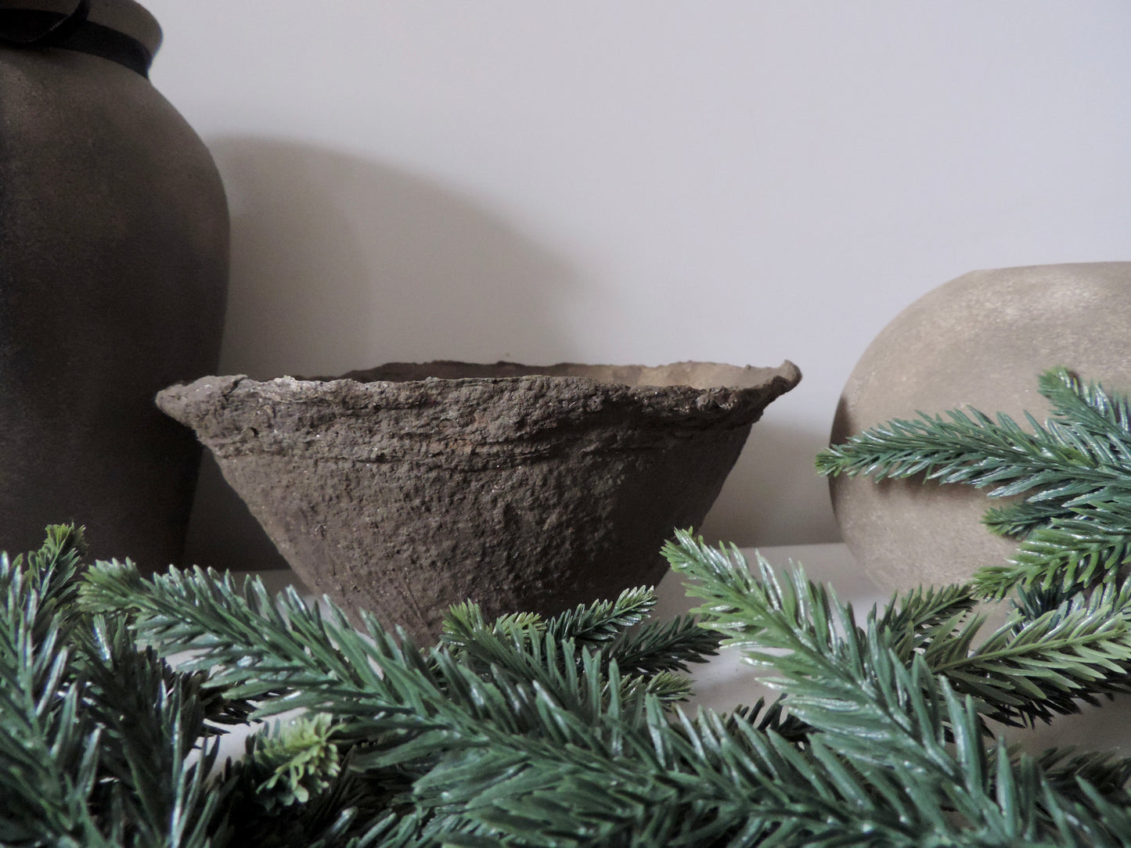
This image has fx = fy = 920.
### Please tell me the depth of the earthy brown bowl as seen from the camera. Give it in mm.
Approximately 347 millimeters.

